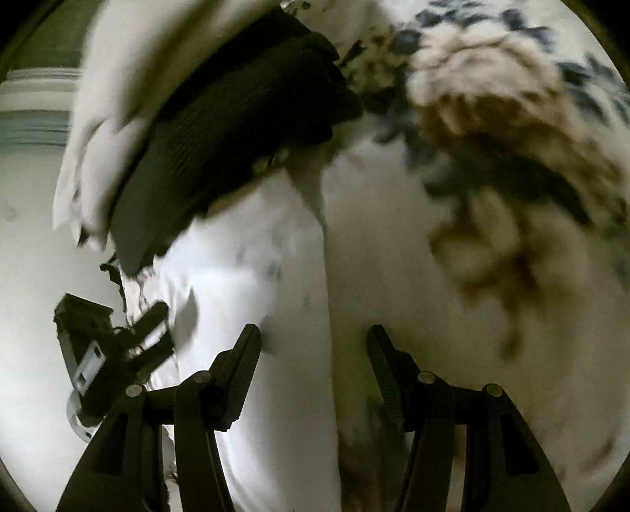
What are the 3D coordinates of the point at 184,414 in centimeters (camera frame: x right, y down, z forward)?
(-3.8, 4.4, 5.1)

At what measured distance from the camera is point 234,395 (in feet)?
0.243

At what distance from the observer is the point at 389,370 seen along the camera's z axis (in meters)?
0.079

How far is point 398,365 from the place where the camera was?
3.13 inches

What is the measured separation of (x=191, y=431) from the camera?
45mm

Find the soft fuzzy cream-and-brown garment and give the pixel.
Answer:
(504, 166)

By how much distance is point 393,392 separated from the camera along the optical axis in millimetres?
70

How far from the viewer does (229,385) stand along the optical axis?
7.1cm

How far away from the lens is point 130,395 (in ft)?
0.177

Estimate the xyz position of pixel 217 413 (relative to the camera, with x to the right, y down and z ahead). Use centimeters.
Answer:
(-3.1, 4.8, 6.0)

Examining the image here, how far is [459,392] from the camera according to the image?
0.208 ft
